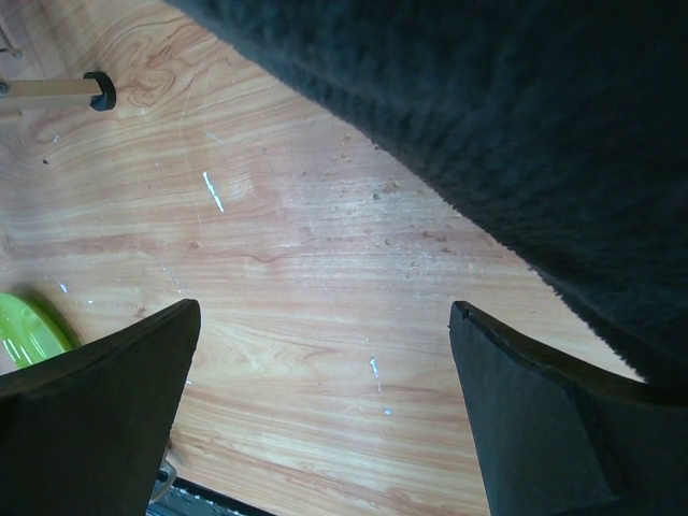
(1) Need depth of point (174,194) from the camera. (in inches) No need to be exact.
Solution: about 11 in
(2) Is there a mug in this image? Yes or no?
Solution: no
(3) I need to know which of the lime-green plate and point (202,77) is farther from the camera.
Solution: the lime-green plate
